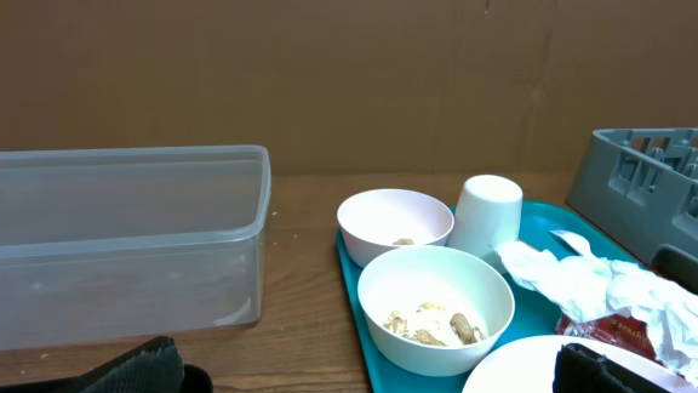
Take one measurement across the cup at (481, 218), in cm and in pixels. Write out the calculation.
Actual span ≈ 6.4 cm
Edge pixels: (456, 211), (519, 229)
Span in pixels = √((519 − 456)² + (229 − 211)²) = 66 px
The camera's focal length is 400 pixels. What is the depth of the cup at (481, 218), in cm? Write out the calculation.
Distance = focal length × actual span ÷ span in pixels = 400 × 6.4 ÷ 66 = 38.8 cm
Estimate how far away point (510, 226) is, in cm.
38.2
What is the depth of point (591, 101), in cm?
61.4
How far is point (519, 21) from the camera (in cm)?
54.1
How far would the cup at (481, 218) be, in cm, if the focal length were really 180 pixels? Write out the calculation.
Distance = focal length × actual span ÷ span in pixels = 180 × 6.4 ÷ 66 = 17.5 cm
